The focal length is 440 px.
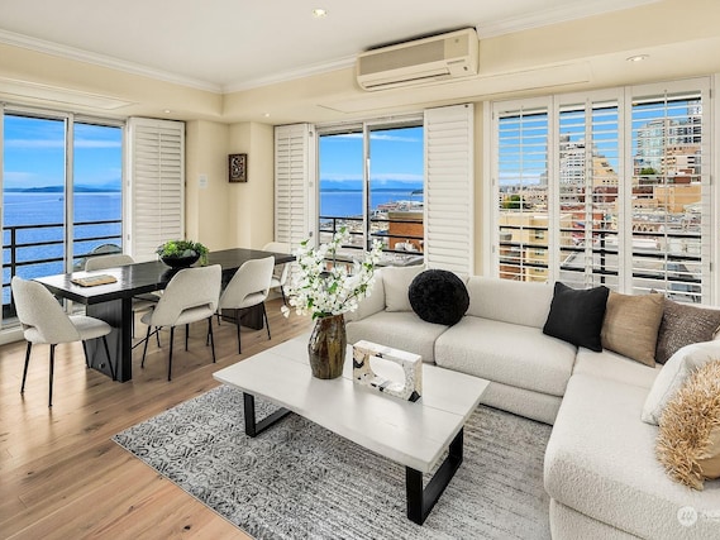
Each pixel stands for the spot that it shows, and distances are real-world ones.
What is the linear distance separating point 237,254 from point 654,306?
374 centimetres

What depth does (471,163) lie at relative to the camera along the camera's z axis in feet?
13.6

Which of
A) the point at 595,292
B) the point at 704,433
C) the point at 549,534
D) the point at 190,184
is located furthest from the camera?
the point at 190,184

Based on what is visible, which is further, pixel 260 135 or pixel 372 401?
pixel 260 135

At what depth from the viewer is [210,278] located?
11.2 feet

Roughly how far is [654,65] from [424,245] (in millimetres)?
2405

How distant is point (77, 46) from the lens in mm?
3667

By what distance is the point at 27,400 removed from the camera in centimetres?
295

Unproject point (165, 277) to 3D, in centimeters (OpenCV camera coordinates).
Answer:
(-151, 6, 347)

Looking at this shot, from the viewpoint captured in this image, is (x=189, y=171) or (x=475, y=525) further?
(x=189, y=171)

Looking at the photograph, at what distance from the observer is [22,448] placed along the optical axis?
239 centimetres

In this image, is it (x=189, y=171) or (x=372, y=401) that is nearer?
(x=372, y=401)

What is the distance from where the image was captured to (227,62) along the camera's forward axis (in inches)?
162

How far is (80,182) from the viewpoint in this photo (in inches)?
186

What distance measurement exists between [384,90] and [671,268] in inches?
107

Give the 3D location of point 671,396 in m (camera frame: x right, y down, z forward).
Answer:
(1.22, 0.50, 1.69)

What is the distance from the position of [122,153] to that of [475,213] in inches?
156

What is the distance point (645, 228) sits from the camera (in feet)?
11.3

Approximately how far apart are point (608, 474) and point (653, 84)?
3170 mm

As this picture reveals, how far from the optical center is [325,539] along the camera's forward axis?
68.1 inches

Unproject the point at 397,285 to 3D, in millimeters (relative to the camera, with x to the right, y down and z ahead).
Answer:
(315, 125, 3616)

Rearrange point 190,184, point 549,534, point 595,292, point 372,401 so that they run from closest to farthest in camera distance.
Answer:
point 549,534, point 372,401, point 595,292, point 190,184

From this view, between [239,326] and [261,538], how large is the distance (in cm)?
261
